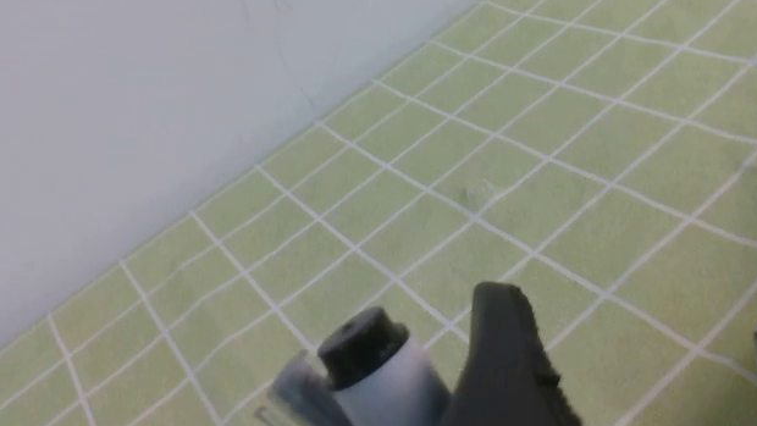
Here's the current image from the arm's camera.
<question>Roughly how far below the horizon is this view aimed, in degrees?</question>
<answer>36°</answer>
